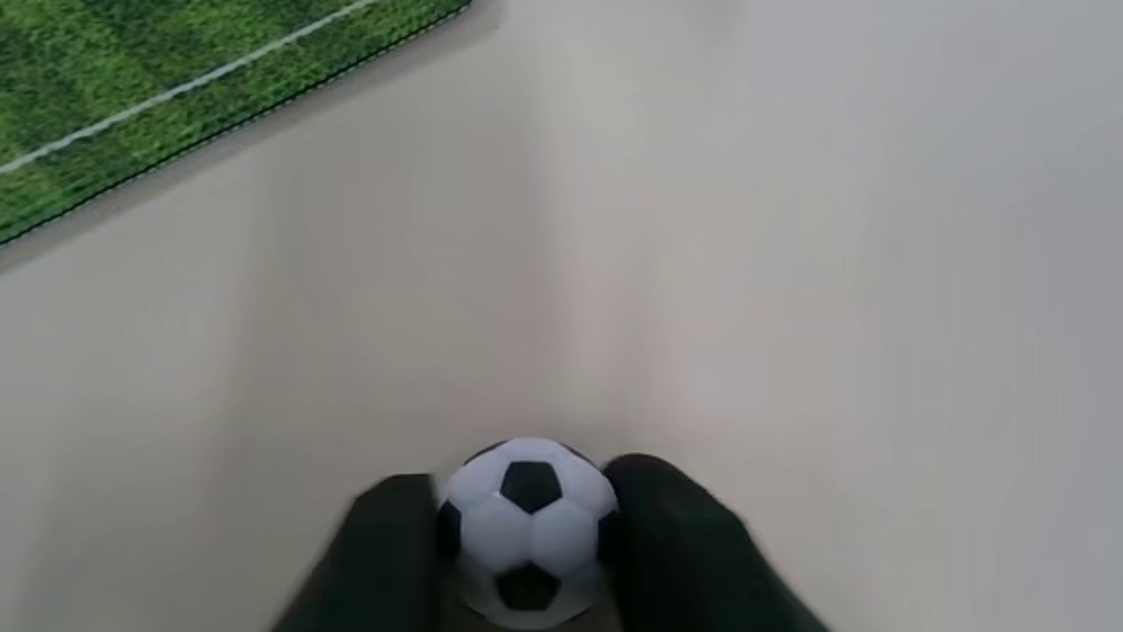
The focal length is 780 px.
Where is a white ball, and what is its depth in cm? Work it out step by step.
Position in the image: (531, 537)
Endpoints: (529, 439), (529, 629)
Apparent size = 629 - 439 = 190 px
Real size ≈ 2.1 cm
Depth = focal length · real size / apparent size = 780 · 2.1 / 190 = 8.6 cm
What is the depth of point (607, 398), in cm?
11.8
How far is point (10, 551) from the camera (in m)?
0.10
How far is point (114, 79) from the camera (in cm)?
13.8
